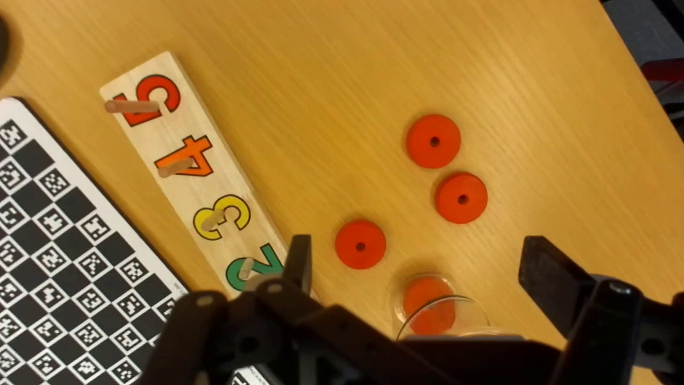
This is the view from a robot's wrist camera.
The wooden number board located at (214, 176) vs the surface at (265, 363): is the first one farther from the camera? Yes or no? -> yes
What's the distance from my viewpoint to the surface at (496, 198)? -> The surface at (496, 198) sits about 28.5 cm away.
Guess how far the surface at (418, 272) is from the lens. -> Somewhere near 29.8 cm.
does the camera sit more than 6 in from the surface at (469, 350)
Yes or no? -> no
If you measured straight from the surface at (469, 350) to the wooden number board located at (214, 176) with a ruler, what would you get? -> Estimated: 21.7 cm.
